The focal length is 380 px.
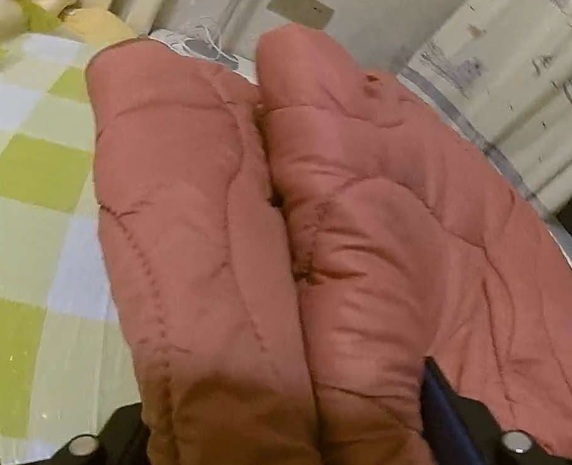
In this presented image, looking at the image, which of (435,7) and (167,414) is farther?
(435,7)

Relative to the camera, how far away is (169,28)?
0.894m

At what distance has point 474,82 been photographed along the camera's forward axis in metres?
0.791

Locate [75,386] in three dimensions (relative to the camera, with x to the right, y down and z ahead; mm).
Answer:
(-80, 56, 120)

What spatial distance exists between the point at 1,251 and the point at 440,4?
3.964ft

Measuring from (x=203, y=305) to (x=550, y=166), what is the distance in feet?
2.263

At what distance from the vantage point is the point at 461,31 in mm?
759

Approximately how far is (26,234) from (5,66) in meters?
0.177

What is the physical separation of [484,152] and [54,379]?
0.832 metres

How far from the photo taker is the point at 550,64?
1.987 ft

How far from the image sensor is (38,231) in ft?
0.506

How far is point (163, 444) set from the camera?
7.1 cm

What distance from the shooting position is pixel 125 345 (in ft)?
0.467

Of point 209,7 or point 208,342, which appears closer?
point 208,342

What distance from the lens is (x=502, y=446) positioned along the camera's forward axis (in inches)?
2.56

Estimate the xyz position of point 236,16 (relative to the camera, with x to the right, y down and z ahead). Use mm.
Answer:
(-136, -586, 913)

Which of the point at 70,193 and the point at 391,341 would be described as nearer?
the point at 391,341

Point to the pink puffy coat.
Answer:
(300, 249)
